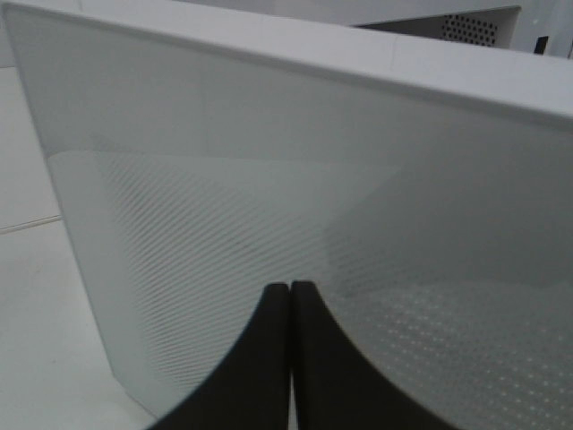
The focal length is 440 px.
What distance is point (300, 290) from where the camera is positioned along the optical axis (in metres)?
0.11

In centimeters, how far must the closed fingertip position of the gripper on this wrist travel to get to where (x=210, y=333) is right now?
8.0

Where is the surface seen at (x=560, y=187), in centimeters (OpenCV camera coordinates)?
(5.3, -0.1, 8.6)

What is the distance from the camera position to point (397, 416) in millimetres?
63

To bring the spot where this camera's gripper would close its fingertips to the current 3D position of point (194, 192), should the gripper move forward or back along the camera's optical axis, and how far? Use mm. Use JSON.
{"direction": "forward", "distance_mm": 28}

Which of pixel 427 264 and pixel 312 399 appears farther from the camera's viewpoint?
pixel 427 264

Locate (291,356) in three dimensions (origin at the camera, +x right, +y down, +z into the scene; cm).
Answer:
(0.1, 3.7, 10.1)

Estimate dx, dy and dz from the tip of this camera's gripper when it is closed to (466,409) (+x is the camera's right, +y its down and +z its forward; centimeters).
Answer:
(5.1, 2.9, 0.5)

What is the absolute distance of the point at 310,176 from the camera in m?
0.12

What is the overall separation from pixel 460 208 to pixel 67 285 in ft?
1.27

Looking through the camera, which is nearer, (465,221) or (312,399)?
(312,399)

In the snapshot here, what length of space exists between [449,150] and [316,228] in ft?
0.15

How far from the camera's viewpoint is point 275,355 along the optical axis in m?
0.08

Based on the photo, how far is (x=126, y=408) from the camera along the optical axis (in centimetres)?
30.2

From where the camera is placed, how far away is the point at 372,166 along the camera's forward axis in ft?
0.35

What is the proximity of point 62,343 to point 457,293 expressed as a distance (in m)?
0.33

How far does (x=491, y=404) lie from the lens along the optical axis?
120mm

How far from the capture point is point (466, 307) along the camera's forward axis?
11.0cm

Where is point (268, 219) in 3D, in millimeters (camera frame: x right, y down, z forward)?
(-5, 7, 135)

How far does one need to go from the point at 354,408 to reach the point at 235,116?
0.270 ft

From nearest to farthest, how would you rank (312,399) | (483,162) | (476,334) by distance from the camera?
1. (312,399)
2. (483,162)
3. (476,334)

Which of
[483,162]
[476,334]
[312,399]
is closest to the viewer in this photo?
[312,399]

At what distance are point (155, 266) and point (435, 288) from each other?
0.395ft

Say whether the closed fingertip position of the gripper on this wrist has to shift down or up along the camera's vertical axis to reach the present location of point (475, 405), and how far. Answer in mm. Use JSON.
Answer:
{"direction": "down", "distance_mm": 26}

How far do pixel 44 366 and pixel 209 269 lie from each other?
241 millimetres

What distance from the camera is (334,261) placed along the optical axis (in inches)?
5.01
